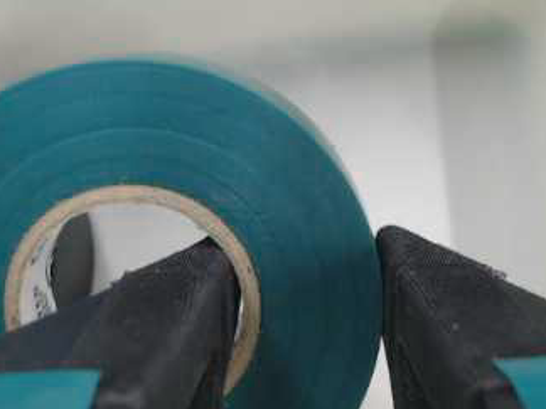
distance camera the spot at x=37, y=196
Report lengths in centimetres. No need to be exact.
The depth of the spot at x=37, y=196 is 14 centimetres.
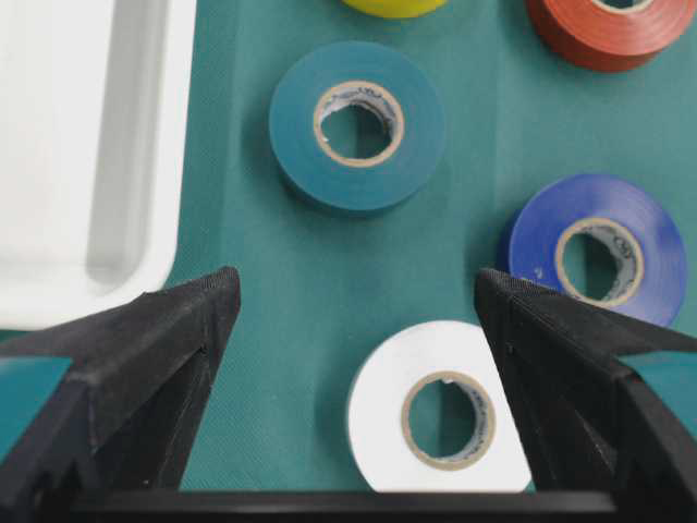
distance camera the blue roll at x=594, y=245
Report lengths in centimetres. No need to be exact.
The depth of the blue roll at x=594, y=245 is 30 centimetres.
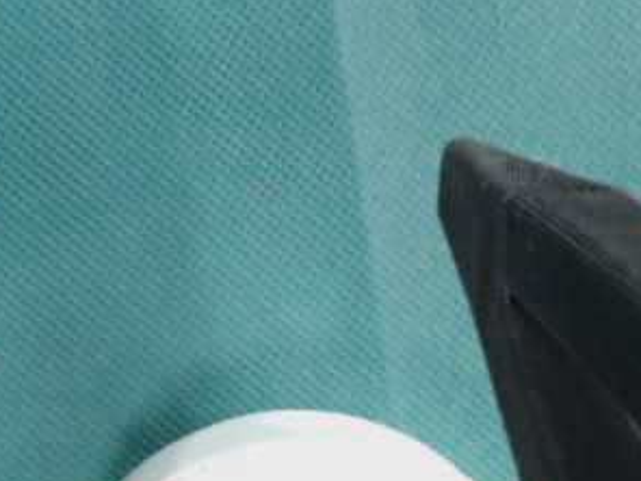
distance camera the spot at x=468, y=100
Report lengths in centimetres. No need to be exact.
The depth of the spot at x=468, y=100 is 21 centimetres.
